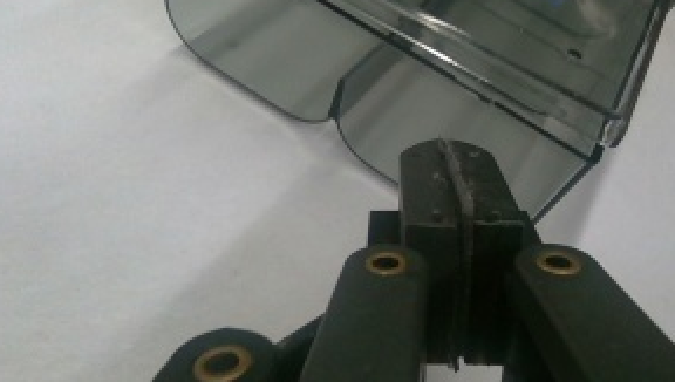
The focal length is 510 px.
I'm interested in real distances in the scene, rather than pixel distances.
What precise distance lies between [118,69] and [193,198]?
50 mm

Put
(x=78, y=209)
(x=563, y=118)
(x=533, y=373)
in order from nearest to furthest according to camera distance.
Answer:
(x=533, y=373), (x=563, y=118), (x=78, y=209)

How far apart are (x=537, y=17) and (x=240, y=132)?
14.0 centimetres

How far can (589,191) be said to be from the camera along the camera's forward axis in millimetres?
159

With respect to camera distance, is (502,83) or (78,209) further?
(78,209)

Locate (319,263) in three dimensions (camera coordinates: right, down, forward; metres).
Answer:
(-0.004, 0.018, 0.128)

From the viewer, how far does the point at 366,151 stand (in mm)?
143

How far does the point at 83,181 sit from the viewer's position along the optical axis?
130 millimetres

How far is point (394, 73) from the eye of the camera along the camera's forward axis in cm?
11.7

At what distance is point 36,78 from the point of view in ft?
0.476

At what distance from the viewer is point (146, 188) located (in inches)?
5.19

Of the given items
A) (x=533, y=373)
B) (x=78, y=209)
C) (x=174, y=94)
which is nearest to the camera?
(x=533, y=373)

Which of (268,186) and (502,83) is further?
(268,186)

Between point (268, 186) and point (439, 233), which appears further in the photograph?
point (268, 186)

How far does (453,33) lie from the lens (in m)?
0.108

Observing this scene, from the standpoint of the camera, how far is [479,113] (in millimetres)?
111

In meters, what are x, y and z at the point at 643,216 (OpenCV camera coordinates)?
(0.100, 0.009, 0.157)

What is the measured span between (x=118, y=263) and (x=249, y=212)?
3.2 centimetres

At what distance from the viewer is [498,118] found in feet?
0.358

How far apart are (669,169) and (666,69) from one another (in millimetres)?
63

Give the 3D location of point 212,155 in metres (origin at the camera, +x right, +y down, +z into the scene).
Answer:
(-0.033, -0.010, 0.141)

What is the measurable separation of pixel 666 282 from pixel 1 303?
170mm
